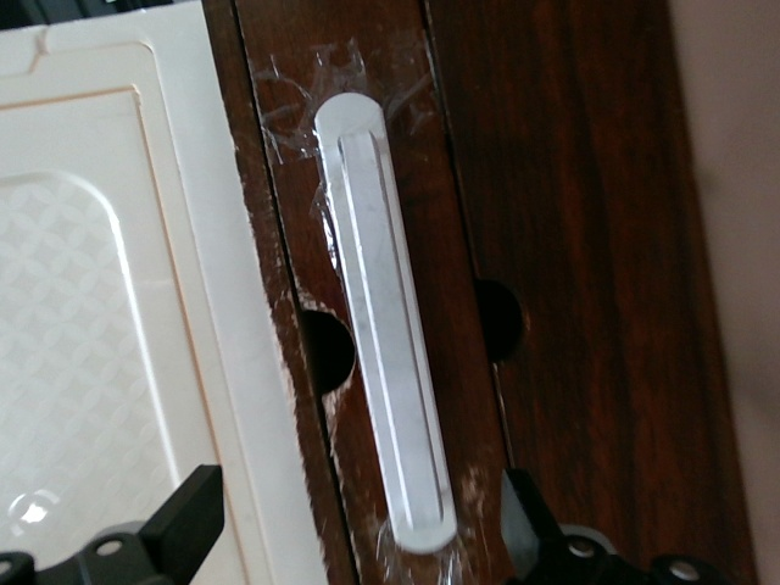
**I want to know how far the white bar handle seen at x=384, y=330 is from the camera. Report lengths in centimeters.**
20 cm

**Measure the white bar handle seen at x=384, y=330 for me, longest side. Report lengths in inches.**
8 in

